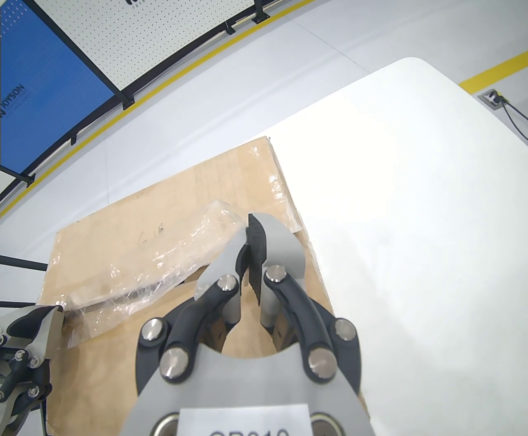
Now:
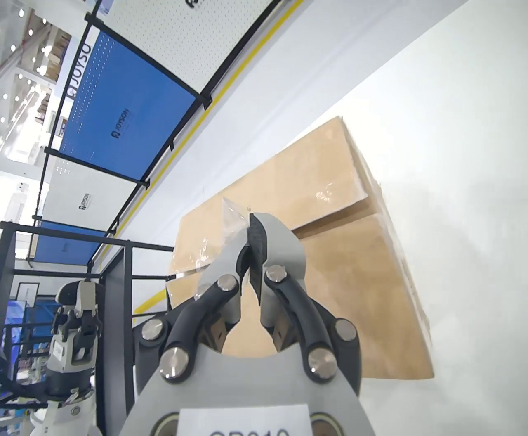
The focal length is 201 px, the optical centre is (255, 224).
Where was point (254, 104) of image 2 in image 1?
[183, 116]
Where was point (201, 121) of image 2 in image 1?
[117, 120]
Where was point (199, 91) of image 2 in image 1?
[119, 89]
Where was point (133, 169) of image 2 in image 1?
[11, 161]
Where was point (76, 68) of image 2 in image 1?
out of view
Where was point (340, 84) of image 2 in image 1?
[268, 119]
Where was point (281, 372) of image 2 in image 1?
on the gripper
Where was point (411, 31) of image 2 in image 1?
[328, 90]
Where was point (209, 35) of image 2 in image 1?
[144, 35]
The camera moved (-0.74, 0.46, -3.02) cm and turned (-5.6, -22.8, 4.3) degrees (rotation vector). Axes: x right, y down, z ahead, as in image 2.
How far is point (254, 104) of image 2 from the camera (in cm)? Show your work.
In image 1: (183, 116)
Lens distortion: too large to triangulate
Estimated depth ≈ 160.0 cm
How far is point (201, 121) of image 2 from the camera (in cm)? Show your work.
In image 1: (117, 120)
Lens distortion: too large to triangulate
Estimated depth ≈ 218.0 cm
